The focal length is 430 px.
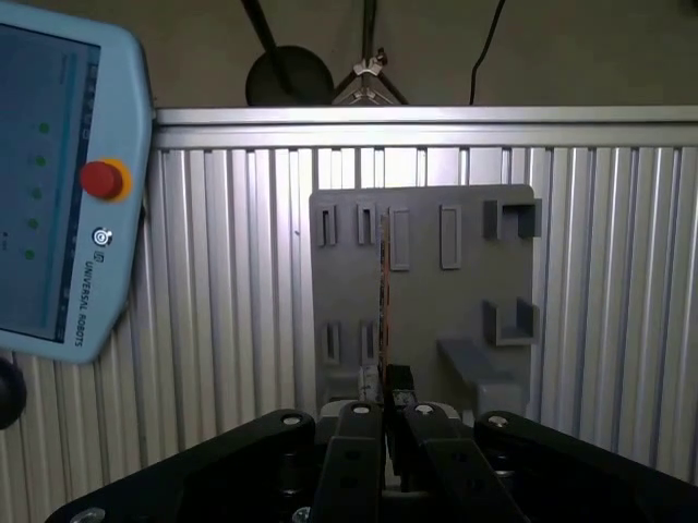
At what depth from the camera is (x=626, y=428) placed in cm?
42.6

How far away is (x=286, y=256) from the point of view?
409 millimetres

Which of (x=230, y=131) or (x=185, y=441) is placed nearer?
(x=230, y=131)

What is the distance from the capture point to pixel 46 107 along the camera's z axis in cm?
35.8

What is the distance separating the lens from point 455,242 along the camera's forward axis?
0.393 m

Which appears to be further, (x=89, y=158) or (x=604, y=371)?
(x=604, y=371)

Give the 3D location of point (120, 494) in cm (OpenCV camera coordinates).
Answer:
(-4.4, 4.4, 8.1)

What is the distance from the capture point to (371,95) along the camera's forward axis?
89.5 cm

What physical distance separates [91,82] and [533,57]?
3.935ft

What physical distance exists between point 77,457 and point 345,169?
39.5 cm

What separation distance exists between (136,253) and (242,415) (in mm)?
188

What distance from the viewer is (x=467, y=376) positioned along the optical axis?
1.021 feet

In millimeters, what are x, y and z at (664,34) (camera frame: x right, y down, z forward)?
(881, -649, 1194)

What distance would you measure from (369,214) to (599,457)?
310mm

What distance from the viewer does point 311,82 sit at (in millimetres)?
1117

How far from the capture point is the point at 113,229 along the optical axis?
0.367m

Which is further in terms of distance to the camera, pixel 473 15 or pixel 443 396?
pixel 473 15
